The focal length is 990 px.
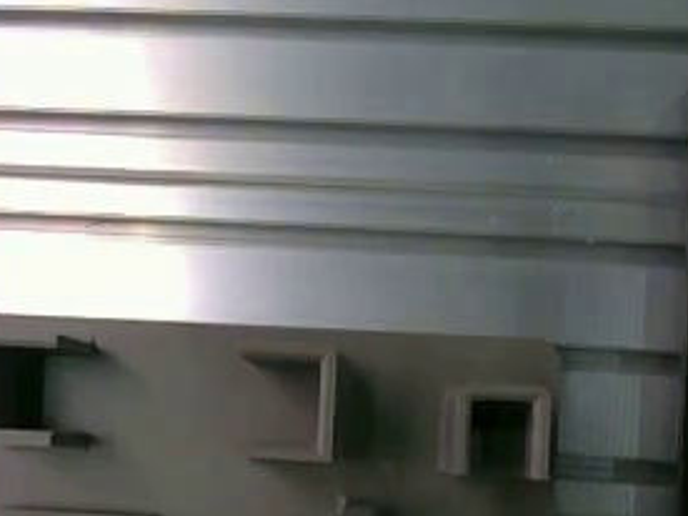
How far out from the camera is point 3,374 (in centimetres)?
34.3

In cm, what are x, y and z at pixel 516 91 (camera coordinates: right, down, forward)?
(6.3, -6.0, 37.5)

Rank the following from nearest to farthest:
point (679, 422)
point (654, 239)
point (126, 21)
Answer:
point (679, 422) → point (654, 239) → point (126, 21)

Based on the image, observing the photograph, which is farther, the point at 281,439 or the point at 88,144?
the point at 88,144

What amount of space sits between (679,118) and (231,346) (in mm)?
182

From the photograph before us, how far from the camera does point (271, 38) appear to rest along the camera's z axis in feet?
1.26

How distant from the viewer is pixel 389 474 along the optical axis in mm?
348

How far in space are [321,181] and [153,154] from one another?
6.4cm

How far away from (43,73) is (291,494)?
18.6 cm

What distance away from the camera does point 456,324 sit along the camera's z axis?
361 mm

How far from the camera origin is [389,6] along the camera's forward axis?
382 mm

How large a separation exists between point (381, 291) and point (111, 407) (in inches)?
4.23

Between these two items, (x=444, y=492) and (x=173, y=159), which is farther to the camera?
(x=173, y=159)

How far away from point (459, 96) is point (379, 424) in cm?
12.4

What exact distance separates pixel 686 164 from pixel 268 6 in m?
0.17

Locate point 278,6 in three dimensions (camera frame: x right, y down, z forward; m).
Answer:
(-0.024, -0.093, 0.385)

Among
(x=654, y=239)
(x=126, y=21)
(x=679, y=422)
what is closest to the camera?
(x=679, y=422)

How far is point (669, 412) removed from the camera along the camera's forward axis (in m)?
0.35

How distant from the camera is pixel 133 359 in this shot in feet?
1.18

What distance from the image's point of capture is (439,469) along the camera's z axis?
348mm

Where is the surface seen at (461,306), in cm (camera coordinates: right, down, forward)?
(4.3, 1.8, 36.2)

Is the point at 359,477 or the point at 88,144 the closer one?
the point at 359,477

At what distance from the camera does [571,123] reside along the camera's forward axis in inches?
14.62
